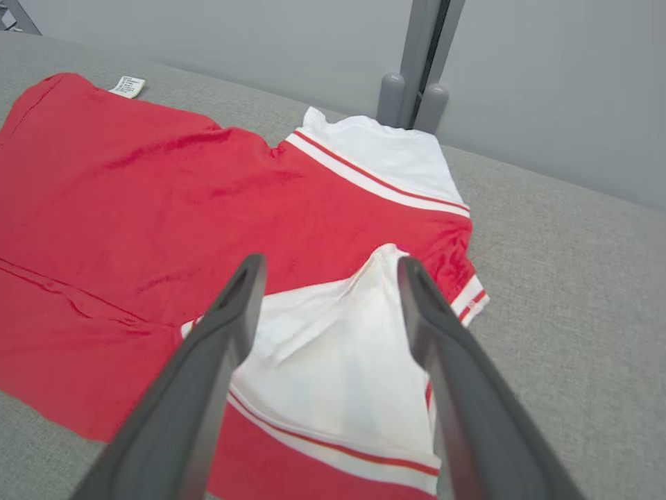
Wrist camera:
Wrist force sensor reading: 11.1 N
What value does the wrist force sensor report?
11.1 N

More than 110 mm between the camera and point (175, 252)?
Yes.

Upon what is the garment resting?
The garment is resting on a grey, textured surface.

Looking at this photo, what's the depth of the grey post at (413, 62), in mm?
504 mm.

Guess how far point (474, 228) is from the lens. In mm, please.
258 mm.

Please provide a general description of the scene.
A red and white garment with striped trim lies loosely spread across a grey, textured surface. Two dark gripper fingers extend into view from the bottom, and a plain light grey panel stands in the background with two dark grey upright parts in front of it.

i need the depth for the point at (337, 347)
In mm, please.
203 mm.

